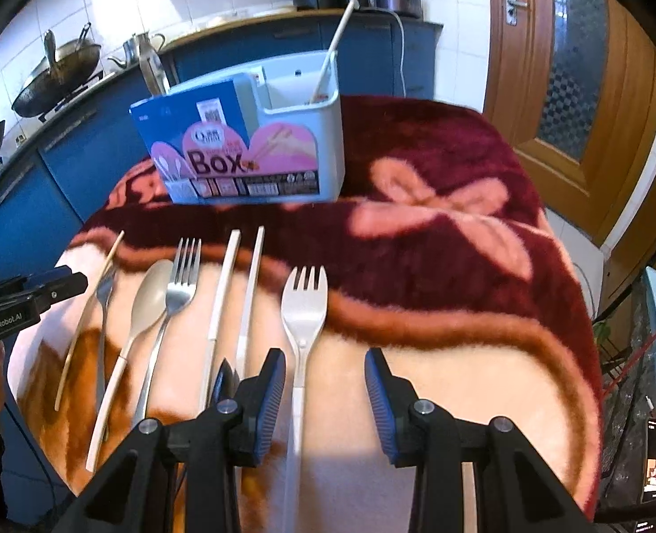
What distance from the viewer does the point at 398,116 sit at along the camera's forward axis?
340 millimetres

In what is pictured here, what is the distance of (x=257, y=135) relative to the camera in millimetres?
179

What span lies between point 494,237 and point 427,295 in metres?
0.08

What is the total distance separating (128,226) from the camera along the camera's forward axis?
24.1cm

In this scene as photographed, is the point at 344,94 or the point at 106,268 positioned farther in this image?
the point at 344,94

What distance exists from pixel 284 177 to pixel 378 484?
214 millimetres

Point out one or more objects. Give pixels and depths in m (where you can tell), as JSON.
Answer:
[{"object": "wooden door", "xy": [590, 89]}, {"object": "beige spoon", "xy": [145, 307], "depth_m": 0.166}, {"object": "steel fork", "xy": [176, 298], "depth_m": 0.169}]

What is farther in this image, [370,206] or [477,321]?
[370,206]

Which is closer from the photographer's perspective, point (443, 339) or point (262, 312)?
point (443, 339)

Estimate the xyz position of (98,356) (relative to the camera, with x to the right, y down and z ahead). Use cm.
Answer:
(-17.6, 6.5, 14.4)

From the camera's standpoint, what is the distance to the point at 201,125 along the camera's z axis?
0.562 ft

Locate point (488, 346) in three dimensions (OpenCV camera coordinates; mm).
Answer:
(89, 42, 127)

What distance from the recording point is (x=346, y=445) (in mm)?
105

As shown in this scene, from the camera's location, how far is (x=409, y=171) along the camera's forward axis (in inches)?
9.76

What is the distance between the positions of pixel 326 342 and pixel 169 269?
13.2 centimetres

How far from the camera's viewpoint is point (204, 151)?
0.19 metres

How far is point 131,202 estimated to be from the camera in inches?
12.38

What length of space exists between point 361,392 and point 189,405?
9.4cm
